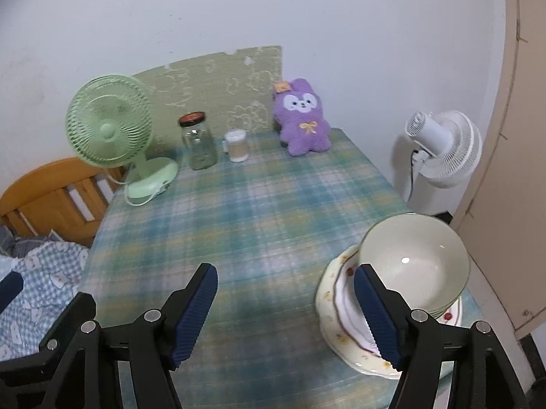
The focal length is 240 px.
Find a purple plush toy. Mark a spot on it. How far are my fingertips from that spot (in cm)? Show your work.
Where the fingertips would meet: at (286, 271), depth ≈ 12.9 cm
Purple plush toy: at (298, 111), depth ≈ 58.7 cm
Ahead = object depth − fingertip depth = 58.7 − 12.9 = 45.8 cm
Right of the fingertips ≈ 3.5 cm
Down from the fingertips ≈ -28.3 cm
Straight-line distance = √(ahead² + right² + down²) = √(45.8² + 3.5² + (-28.3)²) = 54.0 cm
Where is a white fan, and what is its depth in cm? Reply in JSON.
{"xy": [449, 138], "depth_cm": 63.4}
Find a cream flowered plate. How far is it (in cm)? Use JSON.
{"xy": [345, 332], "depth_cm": 24.5}
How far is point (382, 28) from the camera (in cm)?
54.8
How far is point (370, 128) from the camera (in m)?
0.792
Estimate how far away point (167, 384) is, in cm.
4.6
